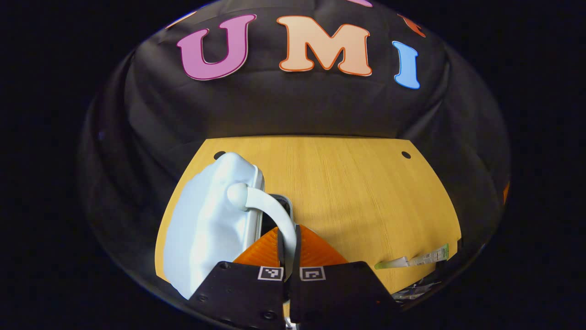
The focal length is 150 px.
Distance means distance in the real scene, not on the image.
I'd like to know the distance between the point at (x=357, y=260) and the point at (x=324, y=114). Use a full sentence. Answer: The 3D distance between the point at (x=357, y=260) and the point at (x=324, y=114) comes to 55.8 cm.
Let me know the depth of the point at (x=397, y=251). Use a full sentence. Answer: The range from the camera to the point at (x=397, y=251) is 26.2 cm.
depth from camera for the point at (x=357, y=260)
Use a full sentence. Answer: The z-distance from the camera to the point at (x=357, y=260) is 26.5 cm.
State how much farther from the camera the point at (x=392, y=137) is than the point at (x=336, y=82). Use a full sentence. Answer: In this image, the point at (x=392, y=137) is behind the point at (x=336, y=82) by roughly 18.4 cm.
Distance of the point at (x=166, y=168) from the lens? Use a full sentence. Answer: The range from the camera to the point at (x=166, y=168) is 64.3 cm.
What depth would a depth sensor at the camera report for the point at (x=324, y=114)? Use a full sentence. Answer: From the viewpoint of this photo, the point at (x=324, y=114) is 52.8 cm away.
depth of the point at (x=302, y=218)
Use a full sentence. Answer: The depth of the point at (x=302, y=218) is 35.6 cm.
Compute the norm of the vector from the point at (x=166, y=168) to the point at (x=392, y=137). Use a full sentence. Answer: The point at (x=392, y=137) lies at a distance from the point at (x=166, y=168) of about 127.9 cm.
